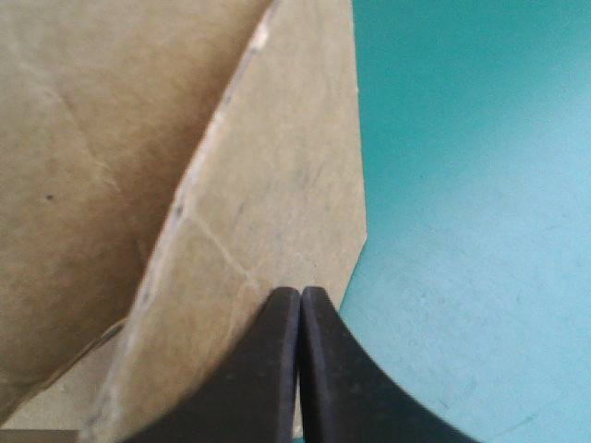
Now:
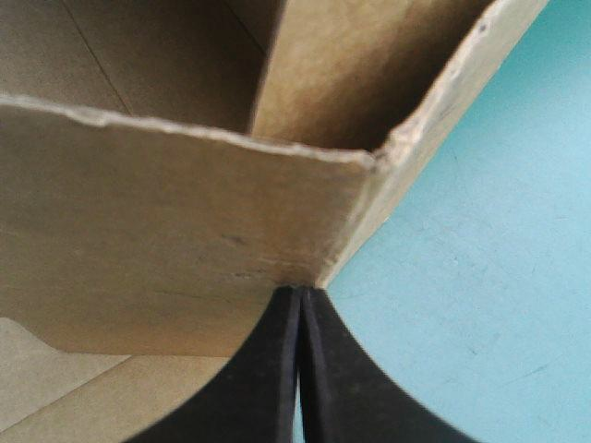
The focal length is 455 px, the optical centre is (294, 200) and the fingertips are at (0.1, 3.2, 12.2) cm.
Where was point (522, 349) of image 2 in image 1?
[505, 396]
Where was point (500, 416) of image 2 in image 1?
out of view
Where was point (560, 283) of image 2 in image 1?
[554, 310]
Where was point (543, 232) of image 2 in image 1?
[530, 249]
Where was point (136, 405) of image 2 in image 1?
out of view
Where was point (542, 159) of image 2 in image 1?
[525, 160]
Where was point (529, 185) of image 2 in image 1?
[511, 194]
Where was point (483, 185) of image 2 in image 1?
[454, 203]
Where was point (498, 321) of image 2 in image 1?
[475, 366]
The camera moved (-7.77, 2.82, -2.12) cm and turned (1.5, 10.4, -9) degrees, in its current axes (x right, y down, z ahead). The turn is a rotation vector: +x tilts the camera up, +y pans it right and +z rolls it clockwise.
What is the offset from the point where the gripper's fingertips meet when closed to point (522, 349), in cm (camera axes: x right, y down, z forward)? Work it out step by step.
Same point in image 1: (505, 396)
Lens distortion: small
Without the rotation = (505, 396) rotated by (-1.5, -10.4, 9) degrees = (382, 421)
Shift in x = 382 - 522 = -140 px
Pixels from centre = 382 - 294 = 88 px
Depth = (focal length * move right - pixels from centre * move ahead) / shift = (455 * (-7.77) - 88 * (-2.12)) / (-140) = (-3535.35 - (-186.56)) / (-140) = -3348.79 / (-140) = 23.9 cm
Right of the camera ≈ 11.8 cm
Down from the camera ≈ 7.8 cm
Offset = (right, down, depth) - fingertips = (11.8, 7.8, 23.9) - (0.1, 3.2, 12.2) = (11.7, 4.6, 11.7) cm
Is that point where the fingertips would close? no
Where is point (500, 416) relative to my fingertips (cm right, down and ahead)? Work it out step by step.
Same point in image 1: out of view, so can't triangulate
Depth by eye ≈ 22.5 cm
Right of the camera ≈ 10.0 cm
Down from the camera ≈ 10.6 cm
Offset = (right, down, depth) - fingertips = (10.0, 10.6, 22.5) - (0.1, 3.2, 12.2) = (9.9, 7.4, 10.3) cm
Is that point where the fingertips would close? no
